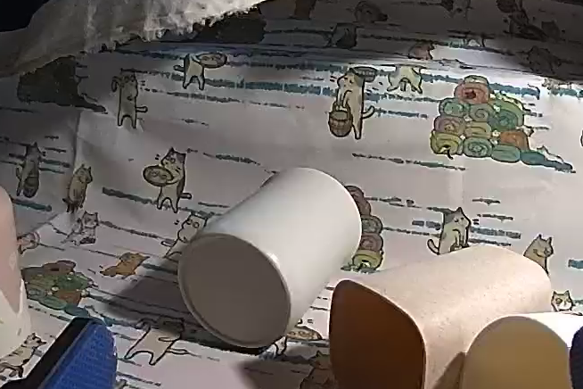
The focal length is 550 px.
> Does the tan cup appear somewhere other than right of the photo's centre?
no
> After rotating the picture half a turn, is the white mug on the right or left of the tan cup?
right
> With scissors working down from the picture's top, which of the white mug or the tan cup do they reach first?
the white mug
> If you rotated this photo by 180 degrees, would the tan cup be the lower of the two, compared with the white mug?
no
